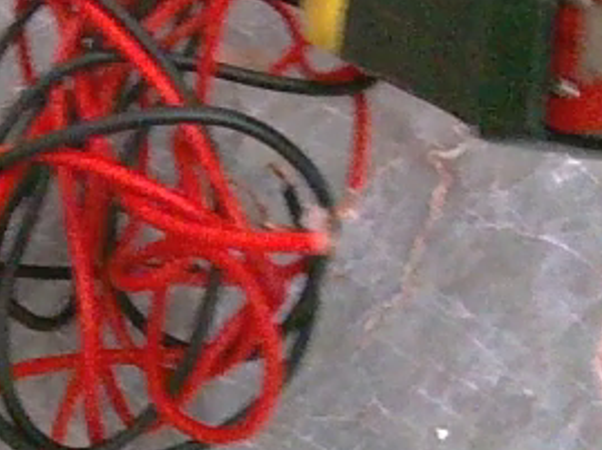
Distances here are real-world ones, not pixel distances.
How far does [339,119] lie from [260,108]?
24 mm

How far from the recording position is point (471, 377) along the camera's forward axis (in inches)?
9.73

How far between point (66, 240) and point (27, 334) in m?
0.026

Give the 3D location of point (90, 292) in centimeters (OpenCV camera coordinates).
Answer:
(-4.2, 1.3, 17.2)

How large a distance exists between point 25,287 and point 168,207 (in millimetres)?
84

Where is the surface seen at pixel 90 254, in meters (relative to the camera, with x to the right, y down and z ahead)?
(-0.043, 0.006, 0.174)

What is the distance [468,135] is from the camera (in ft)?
0.904

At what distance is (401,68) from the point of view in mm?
144

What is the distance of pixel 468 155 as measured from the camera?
273 millimetres

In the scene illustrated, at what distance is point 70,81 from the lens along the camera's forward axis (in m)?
0.178

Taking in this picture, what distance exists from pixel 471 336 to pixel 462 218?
35 mm

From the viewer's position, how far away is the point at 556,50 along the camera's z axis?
104mm

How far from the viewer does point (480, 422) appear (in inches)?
9.57

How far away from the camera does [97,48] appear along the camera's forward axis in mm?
175

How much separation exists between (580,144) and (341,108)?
0.164 metres

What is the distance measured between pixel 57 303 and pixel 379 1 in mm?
116

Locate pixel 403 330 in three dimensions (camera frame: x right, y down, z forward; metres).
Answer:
(0.027, 0.029, 0.246)

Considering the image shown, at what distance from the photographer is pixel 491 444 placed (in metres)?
0.242
